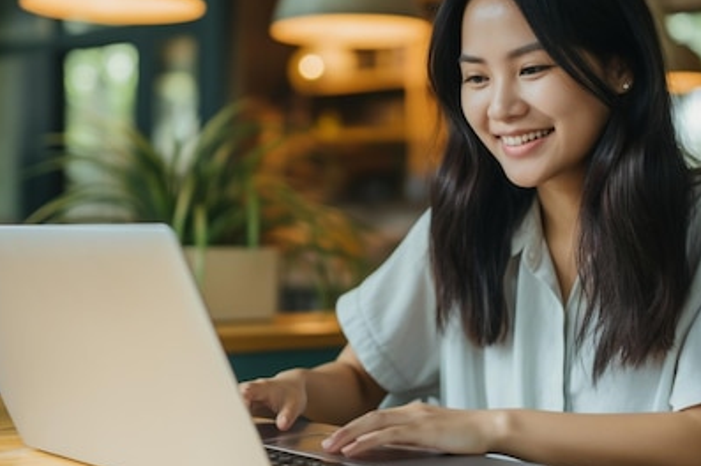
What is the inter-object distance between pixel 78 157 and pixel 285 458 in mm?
1730

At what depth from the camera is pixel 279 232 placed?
2.96 m

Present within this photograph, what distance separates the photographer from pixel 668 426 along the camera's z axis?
128 cm

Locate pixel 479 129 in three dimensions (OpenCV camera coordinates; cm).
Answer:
(15, -12, 155)

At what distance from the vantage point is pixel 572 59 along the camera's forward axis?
1445mm

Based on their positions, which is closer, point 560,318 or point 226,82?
point 560,318

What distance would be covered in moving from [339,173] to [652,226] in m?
8.71

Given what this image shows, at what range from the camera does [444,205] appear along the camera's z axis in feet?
5.43

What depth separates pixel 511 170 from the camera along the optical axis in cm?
151

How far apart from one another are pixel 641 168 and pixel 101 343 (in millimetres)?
712

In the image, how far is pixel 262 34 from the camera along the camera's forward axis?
30.6 feet

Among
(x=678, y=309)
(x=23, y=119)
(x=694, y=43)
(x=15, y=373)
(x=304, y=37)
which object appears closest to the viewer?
(x=15, y=373)

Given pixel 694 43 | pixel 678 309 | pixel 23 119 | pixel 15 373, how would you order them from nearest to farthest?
1. pixel 15 373
2. pixel 678 309
3. pixel 23 119
4. pixel 694 43

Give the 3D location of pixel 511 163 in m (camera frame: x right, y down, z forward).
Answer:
(0.19, -0.08, 1.51)

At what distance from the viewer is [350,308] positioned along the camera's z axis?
1715 millimetres

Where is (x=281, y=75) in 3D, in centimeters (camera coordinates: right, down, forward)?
(-50, -115, 951)

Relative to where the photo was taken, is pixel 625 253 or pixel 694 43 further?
pixel 694 43

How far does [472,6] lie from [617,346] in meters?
0.44

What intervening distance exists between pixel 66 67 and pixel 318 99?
15.4 ft

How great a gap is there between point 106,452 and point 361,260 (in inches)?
73.4

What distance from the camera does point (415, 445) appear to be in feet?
3.60

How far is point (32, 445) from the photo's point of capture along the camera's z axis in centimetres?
119

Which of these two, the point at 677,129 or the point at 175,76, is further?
the point at 175,76
